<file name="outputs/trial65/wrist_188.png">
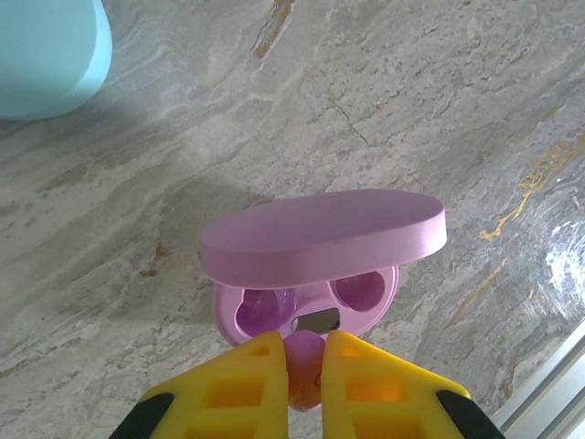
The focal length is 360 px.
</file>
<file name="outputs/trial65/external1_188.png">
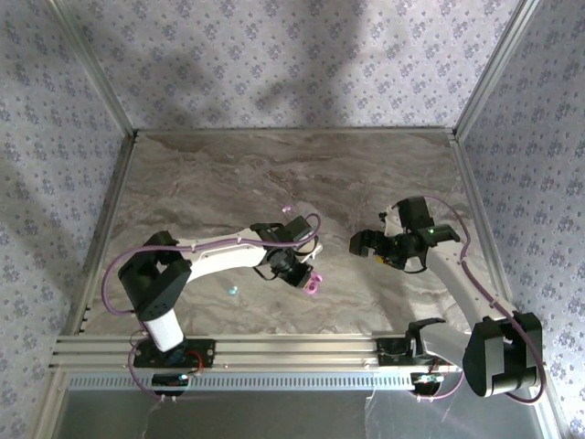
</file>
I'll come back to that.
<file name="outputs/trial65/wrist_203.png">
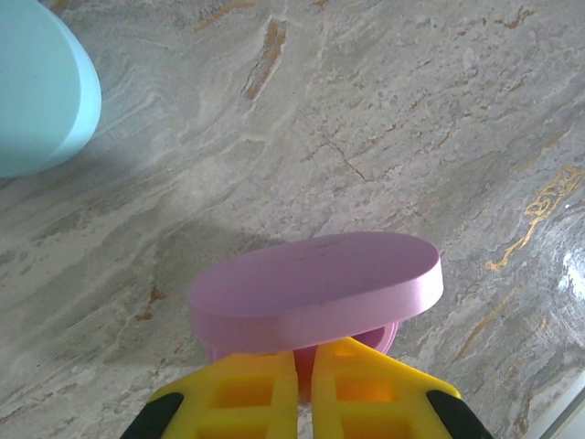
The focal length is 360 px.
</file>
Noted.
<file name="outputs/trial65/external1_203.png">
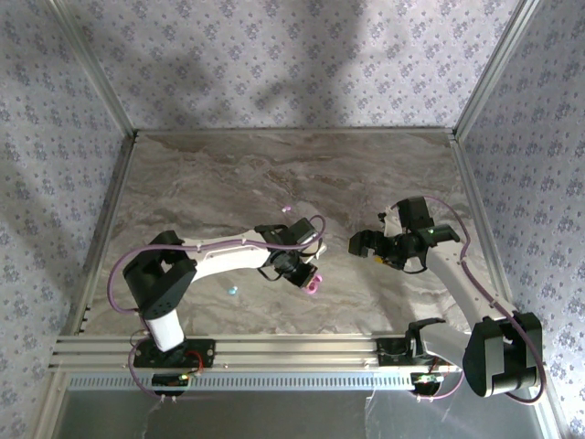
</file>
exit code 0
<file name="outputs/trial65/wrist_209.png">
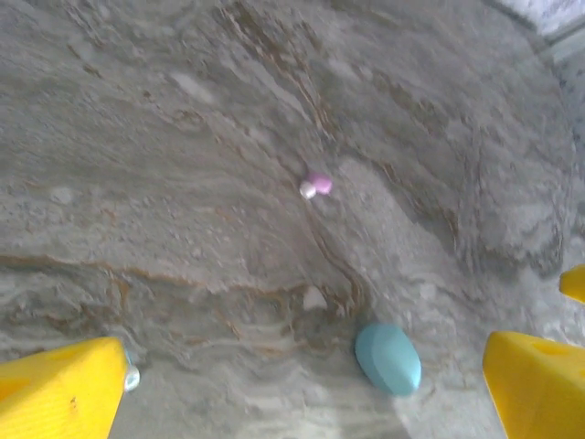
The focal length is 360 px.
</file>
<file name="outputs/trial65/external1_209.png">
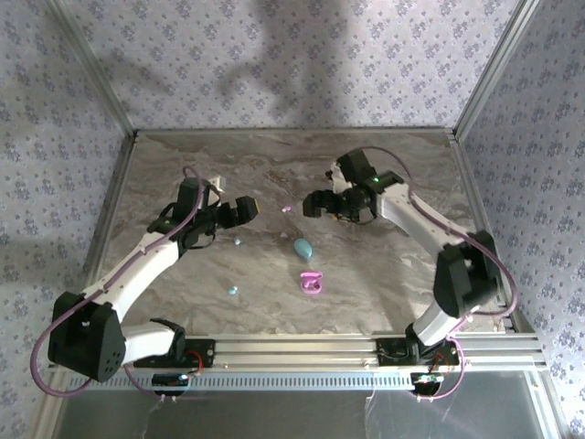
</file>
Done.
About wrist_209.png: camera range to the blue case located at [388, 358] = 26.9 cm
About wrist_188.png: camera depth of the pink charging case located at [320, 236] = 7.1 cm
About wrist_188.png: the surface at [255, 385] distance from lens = 6.9 cm
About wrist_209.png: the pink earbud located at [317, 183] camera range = 28.6 cm
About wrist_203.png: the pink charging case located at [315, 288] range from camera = 7.2 cm
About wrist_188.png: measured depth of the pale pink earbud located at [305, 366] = 7.7 cm
